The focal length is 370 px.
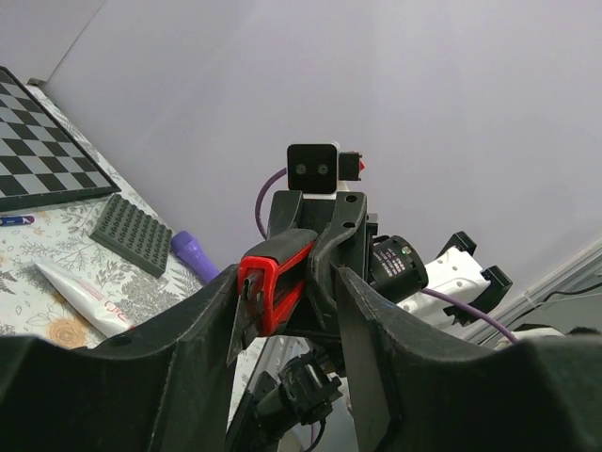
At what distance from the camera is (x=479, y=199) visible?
721 millimetres

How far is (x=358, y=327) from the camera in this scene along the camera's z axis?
93 mm

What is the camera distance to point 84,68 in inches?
31.01

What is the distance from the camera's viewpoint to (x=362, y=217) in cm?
24.4

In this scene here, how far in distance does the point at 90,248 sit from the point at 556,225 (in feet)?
2.728

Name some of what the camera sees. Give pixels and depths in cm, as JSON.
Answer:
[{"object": "cutter", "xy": [270, 283], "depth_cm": 11.5}]

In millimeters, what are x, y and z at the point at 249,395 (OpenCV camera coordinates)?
(-70, 266, 587)

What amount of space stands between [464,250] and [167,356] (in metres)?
0.485

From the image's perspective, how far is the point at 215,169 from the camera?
788 mm

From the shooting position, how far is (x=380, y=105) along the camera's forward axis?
0.716 meters

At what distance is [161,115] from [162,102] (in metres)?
0.027

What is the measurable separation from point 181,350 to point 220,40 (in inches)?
31.14

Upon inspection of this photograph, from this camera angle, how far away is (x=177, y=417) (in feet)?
0.213

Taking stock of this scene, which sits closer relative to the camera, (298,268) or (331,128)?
(298,268)

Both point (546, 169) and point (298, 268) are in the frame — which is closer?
point (298, 268)

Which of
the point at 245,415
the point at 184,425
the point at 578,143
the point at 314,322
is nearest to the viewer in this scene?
the point at 184,425

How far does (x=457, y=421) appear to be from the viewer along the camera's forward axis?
0.152ft

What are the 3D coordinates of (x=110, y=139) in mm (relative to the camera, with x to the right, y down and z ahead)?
(-404, -197, 808)
